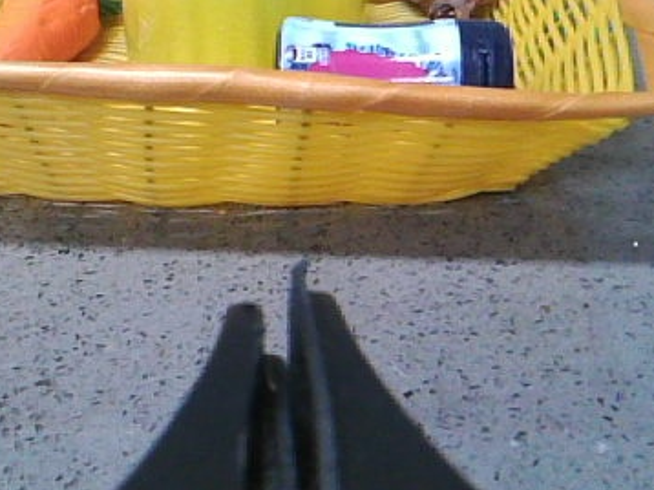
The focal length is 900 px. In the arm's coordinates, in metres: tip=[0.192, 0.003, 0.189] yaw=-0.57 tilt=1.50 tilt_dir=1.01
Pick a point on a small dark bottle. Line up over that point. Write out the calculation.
Small dark bottle: pixel (395, 48)
Spot straight below the gripper: below the image
Error right in the image ≈ 0.037 m
Error up in the image ≈ 0.190 m
Image right, in the arm's axes = (cos(yaw), sin(yaw)) = (cos(-0.57), sin(-0.57)) = (0.842, -0.540)
Image up, in the arm's axes = (-sin(yaw), cos(yaw)) = (0.540, 0.842)
Move = error right × image right + error up × image up = 0.037 × (0.842, -0.540) + 0.190 × (0.540, 0.842) = (0.134, 0.140) m
Goal = tip + move = (0.192, 0.003) + (0.134, 0.140) = (0.326, 0.143) m
Length of the move = √(0.134² + 0.140²) = 0.194 m
Already lined up (within 0.02 m)? 0.194 ≥ 0.02, so no
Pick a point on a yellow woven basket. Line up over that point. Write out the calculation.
Yellow woven basket: pixel (218, 136)
Spot straight below the gripper: below the image
Error right in the image ≈ -0.020 m
Error up in the image ≈ 0.144 m
Image right, in the arm's axes = (cos(yaw), sin(yaw)) = (cos(-0.57), sin(-0.57)) = (0.842, -0.540)
Image up, in the arm's axes = (-sin(yaw), cos(yaw)) = (0.540, 0.842)
Move = error right × image right + error up × image up = -0.020 × (0.842, -0.540) + 0.144 × (0.540, 0.842) = (0.061, 0.132) m
Goal = tip + move = (0.192, 0.003) + (0.061, 0.132) = (0.253, 0.135) m
Length of the move = √(0.061² + 0.132²) = 0.145 m
Already lined up (within 0.02 m)? 0.145 ≥ 0.02, so no
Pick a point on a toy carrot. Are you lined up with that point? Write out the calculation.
Toy carrot: pixel (41, 15)
Spot straight below the gripper: below the image
Error right in the image ≈ -0.103 m
Error up in the image ≈ 0.269 m
Image right, in the arm's axes = (cos(yaw), sin(yaw)) = (cos(-0.57), sin(-0.57)) = (0.842, -0.540)
Image up, in the arm's axes = (-sin(yaw), cos(yaw)) = (0.540, 0.842)
Move = error right × image right + error up × image up = -0.103 × (0.842, -0.540) + 0.269 × (0.540, 0.842) = (0.059, 0.282) m
Goal = tip + move = (0.192, 0.003) + (0.059, 0.282) = (0.251, 0.285) m
Length of the move = √(0.059² + 0.282²) = 0.288 m
Lined up (within 0.02 m)? 0.288 ≥ 0.02, so no
